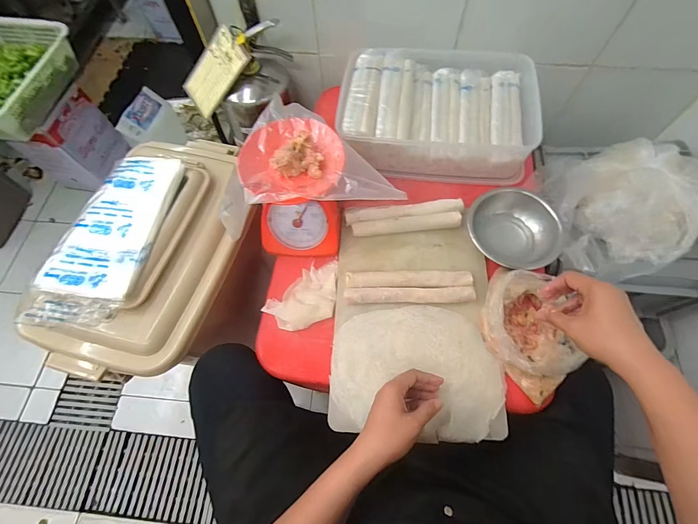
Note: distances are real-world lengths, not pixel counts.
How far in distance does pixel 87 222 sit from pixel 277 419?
1.514 feet

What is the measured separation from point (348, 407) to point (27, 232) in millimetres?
1671

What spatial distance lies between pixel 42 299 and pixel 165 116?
0.647 meters

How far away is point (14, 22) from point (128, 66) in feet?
2.359

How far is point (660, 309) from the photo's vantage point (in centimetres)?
75.5

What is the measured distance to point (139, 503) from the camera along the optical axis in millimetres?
1013

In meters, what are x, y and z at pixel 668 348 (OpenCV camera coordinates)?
(0.749, 0.203, 0.785)

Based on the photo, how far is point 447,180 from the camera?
0.703 meters

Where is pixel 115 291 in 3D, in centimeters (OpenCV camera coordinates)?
(-36.2, 4.6, 52.1)

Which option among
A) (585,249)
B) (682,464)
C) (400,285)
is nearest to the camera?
(682,464)

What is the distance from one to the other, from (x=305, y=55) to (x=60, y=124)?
941 millimetres

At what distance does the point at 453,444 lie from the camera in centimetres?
48.8

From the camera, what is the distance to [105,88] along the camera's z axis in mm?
1644

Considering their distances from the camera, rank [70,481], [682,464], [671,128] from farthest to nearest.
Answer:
[70,481]
[671,128]
[682,464]

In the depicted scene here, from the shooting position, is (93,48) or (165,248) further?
(93,48)

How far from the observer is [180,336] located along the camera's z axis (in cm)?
56.1

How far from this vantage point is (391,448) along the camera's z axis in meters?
0.385

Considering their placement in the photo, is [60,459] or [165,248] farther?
[60,459]

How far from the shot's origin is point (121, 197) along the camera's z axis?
60.1 cm

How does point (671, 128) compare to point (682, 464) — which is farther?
point (671, 128)

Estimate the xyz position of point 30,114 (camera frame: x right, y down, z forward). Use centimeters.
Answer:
(-97.2, -44.9, 102.2)

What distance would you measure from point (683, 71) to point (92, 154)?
5.977 ft

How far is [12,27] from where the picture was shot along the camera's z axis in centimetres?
104.1
